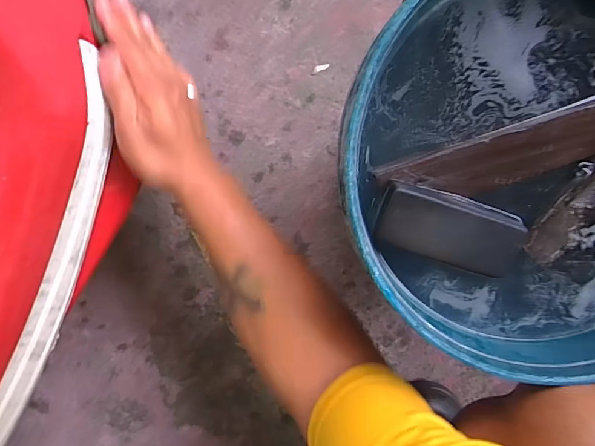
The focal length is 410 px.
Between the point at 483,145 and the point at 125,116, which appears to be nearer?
the point at 483,145

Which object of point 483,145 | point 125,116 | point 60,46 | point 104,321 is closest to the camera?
point 483,145

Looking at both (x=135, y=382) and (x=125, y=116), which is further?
(x=135, y=382)

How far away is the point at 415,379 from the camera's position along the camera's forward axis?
0.61m

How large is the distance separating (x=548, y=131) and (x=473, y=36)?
0.297 feet

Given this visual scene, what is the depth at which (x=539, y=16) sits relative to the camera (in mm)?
293

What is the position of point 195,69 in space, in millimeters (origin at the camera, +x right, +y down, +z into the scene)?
(-134, -204, 575)

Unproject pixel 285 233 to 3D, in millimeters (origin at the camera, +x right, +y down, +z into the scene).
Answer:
(-15, 15, 595)

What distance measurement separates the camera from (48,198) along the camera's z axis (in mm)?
353

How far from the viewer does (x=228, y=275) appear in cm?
37.9

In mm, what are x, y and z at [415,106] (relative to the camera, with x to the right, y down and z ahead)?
(90, -88, 306)

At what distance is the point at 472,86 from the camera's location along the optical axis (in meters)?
0.30

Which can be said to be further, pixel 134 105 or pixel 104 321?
pixel 104 321

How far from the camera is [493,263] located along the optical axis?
1.014 feet

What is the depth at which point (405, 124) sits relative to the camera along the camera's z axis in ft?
1.01

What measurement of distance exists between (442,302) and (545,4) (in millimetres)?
237

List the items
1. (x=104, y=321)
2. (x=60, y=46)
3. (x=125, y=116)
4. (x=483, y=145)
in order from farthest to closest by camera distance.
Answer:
(x=104, y=321) → (x=125, y=116) → (x=60, y=46) → (x=483, y=145)

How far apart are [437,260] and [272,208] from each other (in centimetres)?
31.8

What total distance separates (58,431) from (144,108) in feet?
1.86

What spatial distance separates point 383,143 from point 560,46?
151 millimetres

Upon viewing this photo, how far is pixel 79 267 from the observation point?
42.0cm

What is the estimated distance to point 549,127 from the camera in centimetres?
29.2

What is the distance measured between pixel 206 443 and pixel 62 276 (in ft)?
1.26
